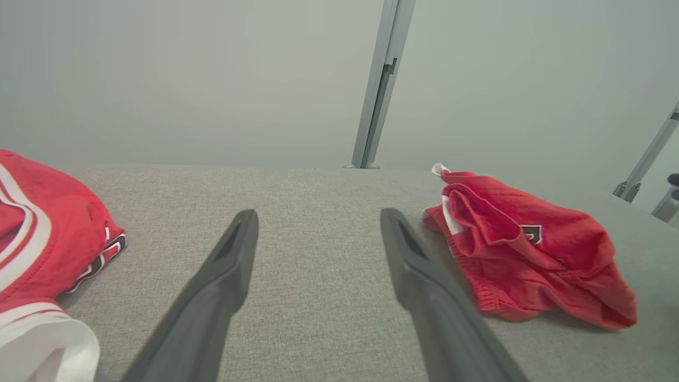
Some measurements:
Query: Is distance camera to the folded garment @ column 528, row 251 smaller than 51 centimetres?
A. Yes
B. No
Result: A. Yes
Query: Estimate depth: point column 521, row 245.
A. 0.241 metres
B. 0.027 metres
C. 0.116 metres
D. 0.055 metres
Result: A. 0.241 metres
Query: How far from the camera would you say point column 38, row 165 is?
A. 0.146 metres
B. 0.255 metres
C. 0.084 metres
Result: B. 0.255 metres
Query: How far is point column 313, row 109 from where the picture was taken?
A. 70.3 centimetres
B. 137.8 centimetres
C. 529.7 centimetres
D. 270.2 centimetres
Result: A. 70.3 centimetres
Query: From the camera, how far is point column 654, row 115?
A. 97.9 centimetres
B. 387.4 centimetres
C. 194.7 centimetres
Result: A. 97.9 centimetres
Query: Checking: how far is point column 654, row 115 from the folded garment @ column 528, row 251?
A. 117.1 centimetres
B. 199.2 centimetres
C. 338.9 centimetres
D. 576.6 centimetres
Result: A. 117.1 centimetres
